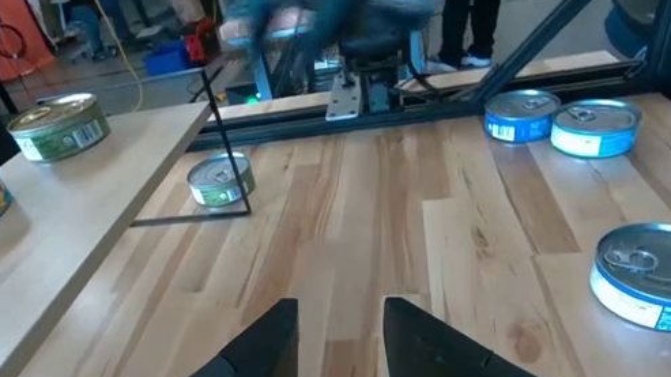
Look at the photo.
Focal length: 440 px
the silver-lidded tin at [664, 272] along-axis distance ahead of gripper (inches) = 7.5
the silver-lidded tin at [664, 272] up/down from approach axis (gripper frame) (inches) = down by 2.8
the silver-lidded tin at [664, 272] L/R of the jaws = right
